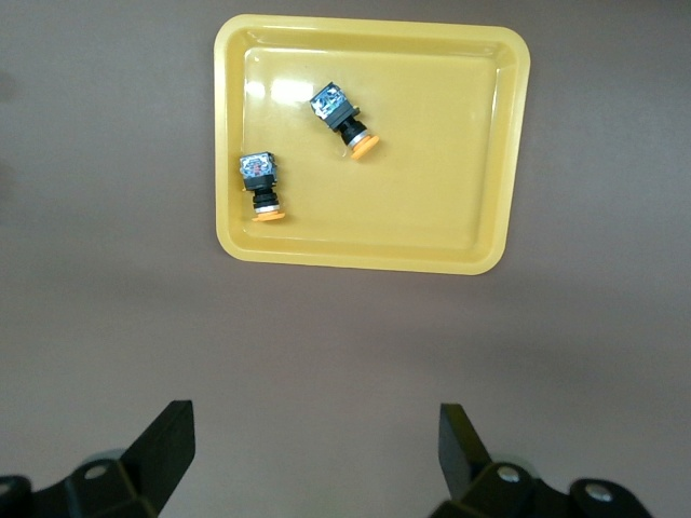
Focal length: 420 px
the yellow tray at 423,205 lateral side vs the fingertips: right
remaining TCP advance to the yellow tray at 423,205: 34.7 cm
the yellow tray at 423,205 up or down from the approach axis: up
